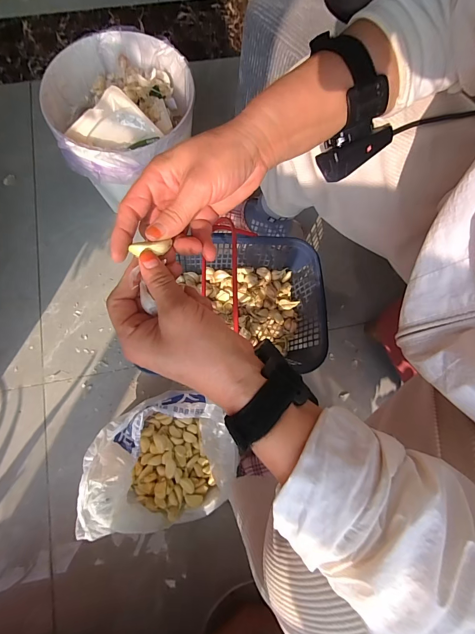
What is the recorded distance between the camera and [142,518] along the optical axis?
580mm

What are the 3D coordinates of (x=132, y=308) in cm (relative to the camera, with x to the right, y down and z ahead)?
(-8.1, -0.9, 24.2)

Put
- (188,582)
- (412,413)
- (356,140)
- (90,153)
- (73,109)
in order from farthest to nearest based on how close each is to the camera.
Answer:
(188,582) → (73,109) → (90,153) → (412,413) → (356,140)

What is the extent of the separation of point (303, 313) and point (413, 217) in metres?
0.28

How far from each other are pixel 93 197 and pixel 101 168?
0.894 ft

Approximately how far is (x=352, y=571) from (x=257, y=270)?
0.54 meters

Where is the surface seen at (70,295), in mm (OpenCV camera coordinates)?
(-366, -53, 678)

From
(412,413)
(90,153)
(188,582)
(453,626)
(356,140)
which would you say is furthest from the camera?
(188,582)

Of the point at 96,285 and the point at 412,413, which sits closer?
the point at 412,413

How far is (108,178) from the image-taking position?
49.4cm

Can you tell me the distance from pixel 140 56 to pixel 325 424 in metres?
0.65

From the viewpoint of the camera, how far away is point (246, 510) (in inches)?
17.91

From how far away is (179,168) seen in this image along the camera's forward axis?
9.44 inches

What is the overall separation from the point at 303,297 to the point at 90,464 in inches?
18.39

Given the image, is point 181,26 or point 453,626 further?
point 181,26

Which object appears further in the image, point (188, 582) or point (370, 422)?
point (188, 582)

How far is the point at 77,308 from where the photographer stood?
0.67 m

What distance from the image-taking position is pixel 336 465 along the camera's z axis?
0.21m

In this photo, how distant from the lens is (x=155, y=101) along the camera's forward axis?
49.6 centimetres

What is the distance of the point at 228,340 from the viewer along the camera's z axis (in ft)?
0.74

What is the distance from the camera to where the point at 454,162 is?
1.137 feet

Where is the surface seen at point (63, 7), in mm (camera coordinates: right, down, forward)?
(-505, -904, 825)

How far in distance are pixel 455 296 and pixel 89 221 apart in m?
0.72
